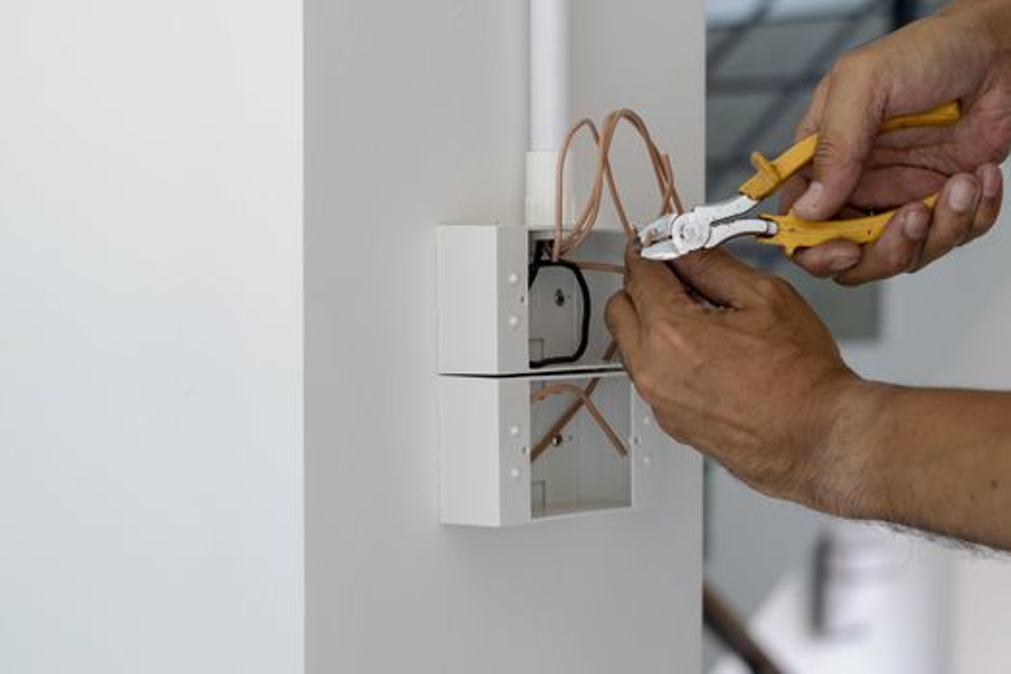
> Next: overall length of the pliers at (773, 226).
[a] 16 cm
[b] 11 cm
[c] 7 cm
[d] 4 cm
a
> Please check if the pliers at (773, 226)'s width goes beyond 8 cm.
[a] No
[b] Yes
a
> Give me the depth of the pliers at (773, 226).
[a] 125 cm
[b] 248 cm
a
